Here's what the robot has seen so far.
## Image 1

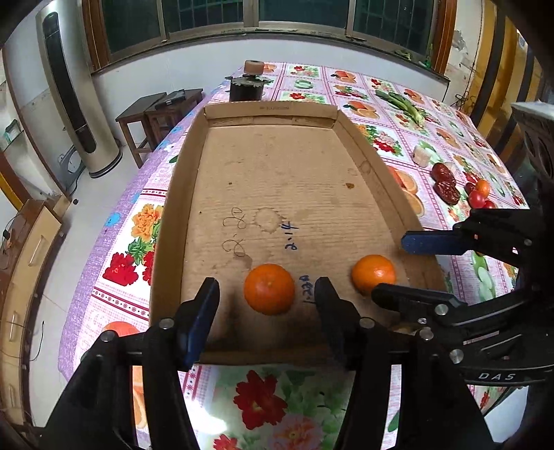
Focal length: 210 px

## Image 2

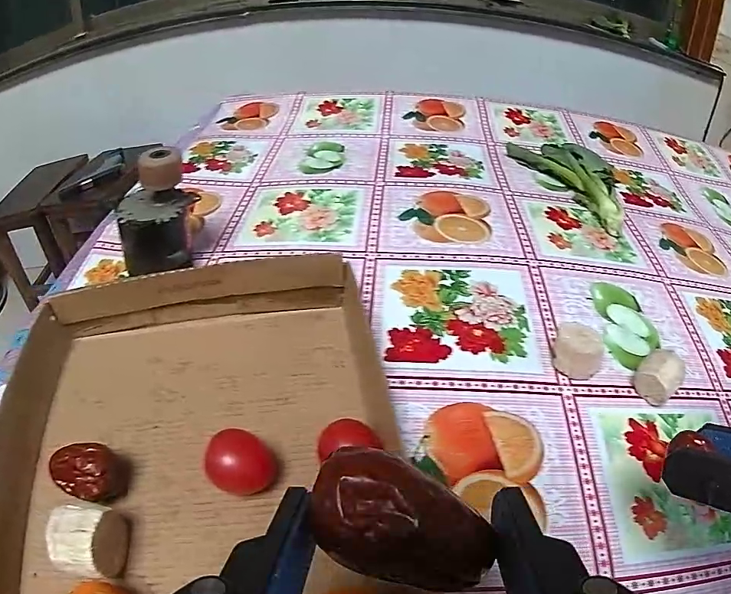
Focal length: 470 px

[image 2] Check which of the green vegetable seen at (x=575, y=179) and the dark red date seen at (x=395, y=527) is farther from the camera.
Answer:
green vegetable
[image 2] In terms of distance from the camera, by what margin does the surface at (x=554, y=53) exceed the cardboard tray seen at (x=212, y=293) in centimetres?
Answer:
86.4
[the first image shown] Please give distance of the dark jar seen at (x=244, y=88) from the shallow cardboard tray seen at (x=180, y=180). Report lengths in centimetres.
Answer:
21.4
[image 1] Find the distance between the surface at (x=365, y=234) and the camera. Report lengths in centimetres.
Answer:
18.2
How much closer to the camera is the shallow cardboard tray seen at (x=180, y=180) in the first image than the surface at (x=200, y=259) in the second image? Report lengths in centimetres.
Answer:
18.1
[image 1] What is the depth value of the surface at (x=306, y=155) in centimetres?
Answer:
24.8
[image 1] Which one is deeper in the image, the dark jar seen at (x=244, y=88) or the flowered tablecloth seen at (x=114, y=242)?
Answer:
dark jar
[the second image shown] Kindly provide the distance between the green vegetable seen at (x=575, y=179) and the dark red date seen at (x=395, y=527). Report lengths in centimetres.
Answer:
44.1
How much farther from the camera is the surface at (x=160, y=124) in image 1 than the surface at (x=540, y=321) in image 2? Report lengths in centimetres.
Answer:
86.7
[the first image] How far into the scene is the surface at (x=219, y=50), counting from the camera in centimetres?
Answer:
100.4
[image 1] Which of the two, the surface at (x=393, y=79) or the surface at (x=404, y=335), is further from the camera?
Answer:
surface at (x=393, y=79)
